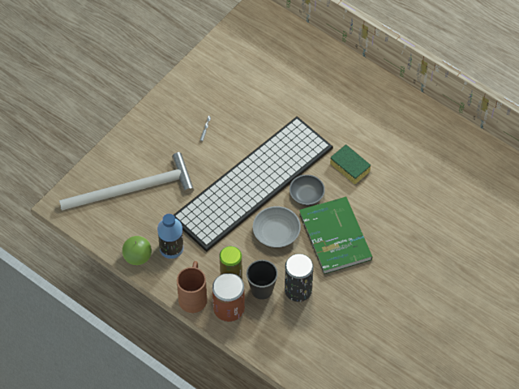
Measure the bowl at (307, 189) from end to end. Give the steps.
Real span ≈ 8.6 cm
Edges: (289, 189), (324, 189)
Apparent span = 324 - 289 = 35 px
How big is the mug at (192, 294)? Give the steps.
Real span ≈ 10.8 cm
Edges: (190, 268), (194, 312)
Apparent span = √((194 - 190)² + (312 - 268)²) = 44 px
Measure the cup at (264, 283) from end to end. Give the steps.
Real span ≈ 9.0 cm
Edges: (257, 260), (269, 296)
Apparent span = √((269 - 257)² + (296 - 260)²) = 38 px
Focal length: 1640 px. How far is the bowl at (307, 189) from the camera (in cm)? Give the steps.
Depth = focal length × real span / apparent span = 1640 × 8.6 / 35 = 403.0 cm
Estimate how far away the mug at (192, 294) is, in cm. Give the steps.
Depth = focal length × real span / apparent span = 1640 × 10.8 / 44 = 402.5 cm
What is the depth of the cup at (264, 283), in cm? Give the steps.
Depth = focal length × real span / apparent span = 1640 × 9.0 / 38 = 388.4 cm
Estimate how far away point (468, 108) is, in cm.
412.4
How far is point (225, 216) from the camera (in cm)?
399.2
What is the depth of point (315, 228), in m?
3.97
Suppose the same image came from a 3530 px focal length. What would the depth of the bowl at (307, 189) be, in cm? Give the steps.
Depth = focal length × real span / apparent span = 3530 × 8.6 / 35 = 867.4 cm
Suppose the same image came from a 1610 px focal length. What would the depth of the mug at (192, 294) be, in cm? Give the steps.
Depth = focal length × real span / apparent span = 1610 × 10.8 / 44 = 395.2 cm
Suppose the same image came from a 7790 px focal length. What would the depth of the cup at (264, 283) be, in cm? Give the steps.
Depth = focal length × real span / apparent span = 7790 × 9.0 / 38 = 1845.0 cm
